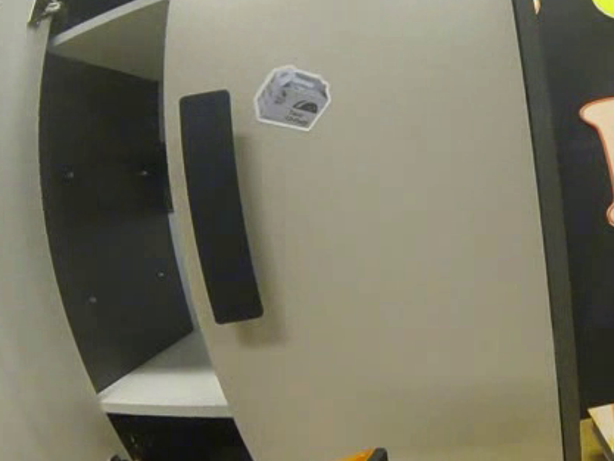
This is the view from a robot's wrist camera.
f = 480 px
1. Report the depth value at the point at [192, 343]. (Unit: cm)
64.3
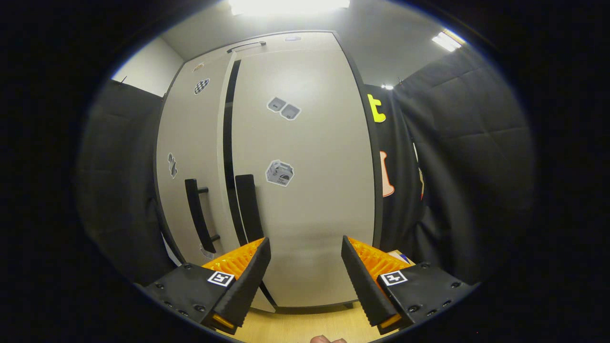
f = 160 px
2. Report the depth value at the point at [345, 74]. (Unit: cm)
24.3
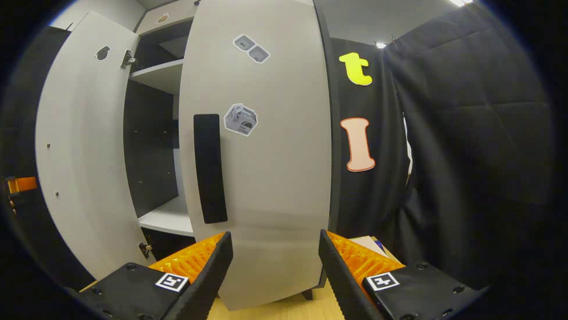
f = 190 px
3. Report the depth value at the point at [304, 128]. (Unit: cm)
31.6
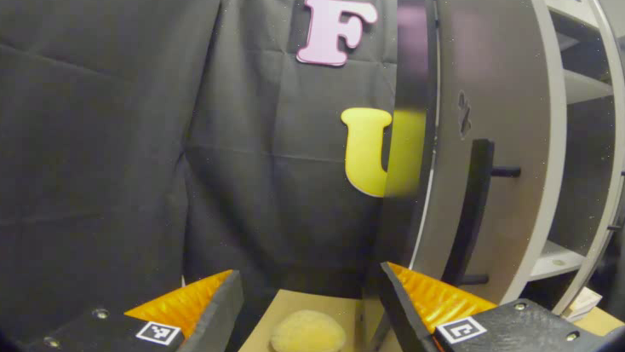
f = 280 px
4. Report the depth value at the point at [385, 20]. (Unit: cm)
88.4
